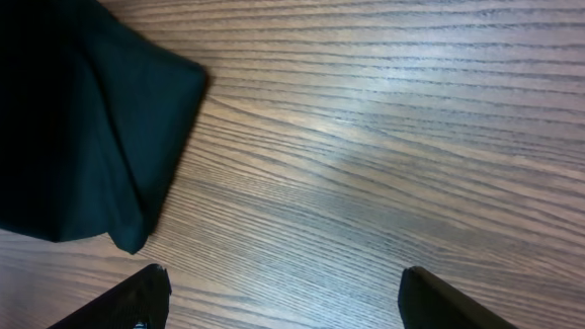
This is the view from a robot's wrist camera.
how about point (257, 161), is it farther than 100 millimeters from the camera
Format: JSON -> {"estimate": true}
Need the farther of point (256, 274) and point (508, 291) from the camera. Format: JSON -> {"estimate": "point (256, 274)"}
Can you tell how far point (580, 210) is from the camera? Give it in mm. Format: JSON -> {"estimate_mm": 206}
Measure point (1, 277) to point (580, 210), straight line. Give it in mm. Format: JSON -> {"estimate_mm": 563}
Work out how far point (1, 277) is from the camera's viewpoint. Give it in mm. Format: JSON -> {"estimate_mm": 379}
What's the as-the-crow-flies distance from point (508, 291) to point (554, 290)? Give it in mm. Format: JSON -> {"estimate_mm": 26}
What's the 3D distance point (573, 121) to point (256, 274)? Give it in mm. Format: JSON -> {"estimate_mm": 246}
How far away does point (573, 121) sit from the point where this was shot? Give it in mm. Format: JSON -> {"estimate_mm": 201}
